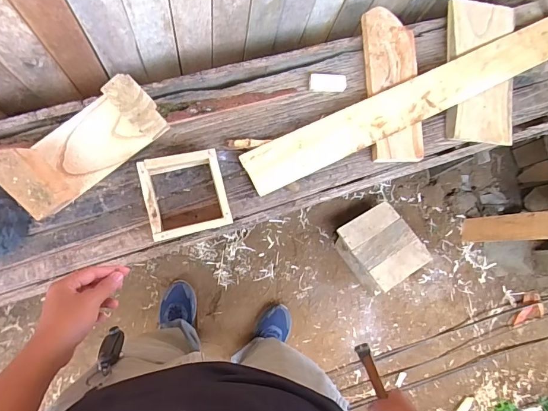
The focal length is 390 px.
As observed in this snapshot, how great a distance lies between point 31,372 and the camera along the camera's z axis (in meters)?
0.40

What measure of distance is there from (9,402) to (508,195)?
1853 mm

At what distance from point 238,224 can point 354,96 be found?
1.306 feet

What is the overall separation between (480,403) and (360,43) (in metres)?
1.42

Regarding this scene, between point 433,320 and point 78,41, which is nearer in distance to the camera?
point 78,41

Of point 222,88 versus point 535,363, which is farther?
point 535,363

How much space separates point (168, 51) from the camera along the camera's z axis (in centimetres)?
93.2

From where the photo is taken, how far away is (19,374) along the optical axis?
39.5 cm

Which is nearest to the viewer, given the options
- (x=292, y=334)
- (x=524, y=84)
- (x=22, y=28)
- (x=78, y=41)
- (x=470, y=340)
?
(x=22, y=28)

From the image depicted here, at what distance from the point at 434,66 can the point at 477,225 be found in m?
0.77

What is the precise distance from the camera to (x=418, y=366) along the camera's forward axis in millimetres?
1405

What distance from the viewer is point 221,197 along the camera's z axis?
0.78 meters

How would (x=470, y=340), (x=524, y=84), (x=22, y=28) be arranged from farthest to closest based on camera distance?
(x=470, y=340) → (x=524, y=84) → (x=22, y=28)

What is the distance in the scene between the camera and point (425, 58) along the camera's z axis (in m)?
0.95

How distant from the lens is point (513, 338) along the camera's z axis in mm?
1513

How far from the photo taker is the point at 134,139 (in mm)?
779

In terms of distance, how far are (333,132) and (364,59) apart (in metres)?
0.20

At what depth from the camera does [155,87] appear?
82.9 cm

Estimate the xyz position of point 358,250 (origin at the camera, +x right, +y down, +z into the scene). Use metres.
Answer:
(0.292, 0.158, 1.319)

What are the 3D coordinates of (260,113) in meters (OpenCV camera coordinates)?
(-0.027, -0.200, 0.865)

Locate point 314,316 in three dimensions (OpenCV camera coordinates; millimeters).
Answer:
(146, 394, 1345)

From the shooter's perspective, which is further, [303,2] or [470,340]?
[470,340]

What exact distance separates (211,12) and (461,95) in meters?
0.59
